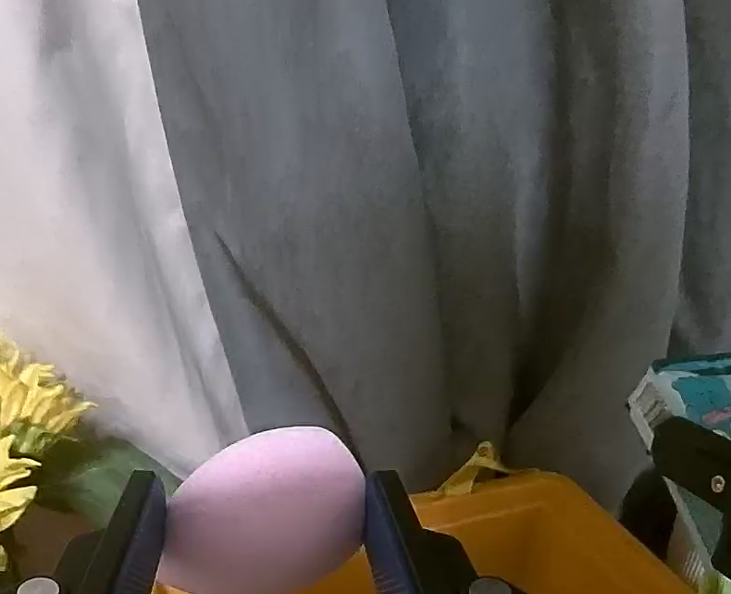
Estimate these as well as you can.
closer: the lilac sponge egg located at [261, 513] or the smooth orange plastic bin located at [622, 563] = The lilac sponge egg
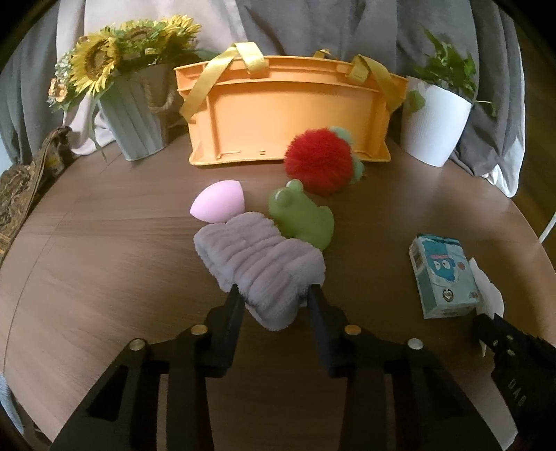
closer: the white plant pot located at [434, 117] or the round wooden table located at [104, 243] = The round wooden table
